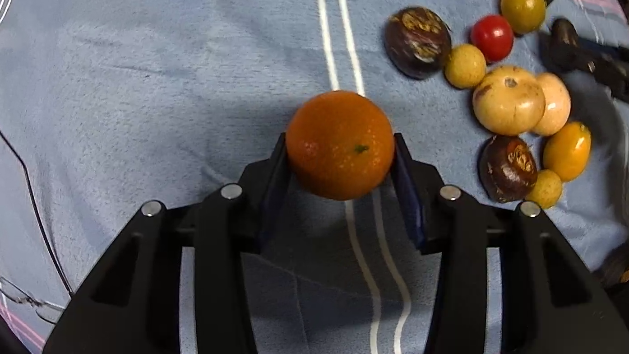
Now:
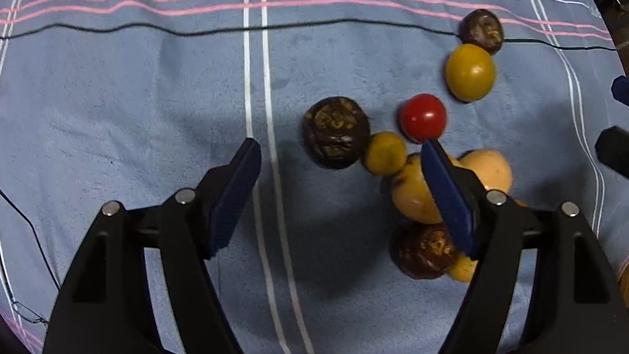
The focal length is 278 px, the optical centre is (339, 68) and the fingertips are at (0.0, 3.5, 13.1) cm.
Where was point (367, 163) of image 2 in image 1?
[449, 74]
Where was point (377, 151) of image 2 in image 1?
[461, 58]
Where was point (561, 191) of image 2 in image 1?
[599, 122]
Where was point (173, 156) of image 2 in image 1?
[236, 59]
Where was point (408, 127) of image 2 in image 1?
[480, 44]
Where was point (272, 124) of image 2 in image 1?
[350, 31]
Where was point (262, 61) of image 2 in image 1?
out of view
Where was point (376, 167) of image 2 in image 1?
[460, 77]
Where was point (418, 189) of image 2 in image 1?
[503, 95]
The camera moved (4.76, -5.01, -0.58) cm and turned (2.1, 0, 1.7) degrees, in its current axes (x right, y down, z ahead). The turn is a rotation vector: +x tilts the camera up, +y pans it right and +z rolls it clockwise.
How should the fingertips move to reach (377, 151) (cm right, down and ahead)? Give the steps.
Same point in image 1: (461, 58)
Lens distortion: small
Without the rotation = (461, 58) rotated by (-2.1, 0, -1.7) degrees = (461, 65)
Disparity in y = 65 - 151 = -86 px
Pixels from centre = 65 - 68 = -3 px
Depth = (focal length · move down - pixels from centre · move ahead) / disparity = (278 · (-5.01) - (-3) · (-0.58)) / (-86) = (-1392.78 - 1.74) / (-86) = -1394.52 / (-86) = 16.2 cm
Right of the camera ≈ 2.3 cm
Down from the camera ≈ 5.0 cm
From the fingertips = (right, down, depth) - fingertips = (2.3, 5.0, 16.2) - (0.0, 3.5, 13.1) = (2.3, 1.5, 3.1) cm
Between the fingers? no
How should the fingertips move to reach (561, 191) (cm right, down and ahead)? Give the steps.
Same point in image 1: (599, 122)
Lens distortion: too large to triangulate
Depth ≈ 17.4 cm
Right of the camera ≈ 20.4 cm
Down from the camera ≈ 11.2 cm
From the fingertips = (right, down, depth) - fingertips = (20.4, 11.2, 17.4) - (0.0, 3.5, 13.1) = (20.4, 7.7, 4.3) cm
Between the fingers? no
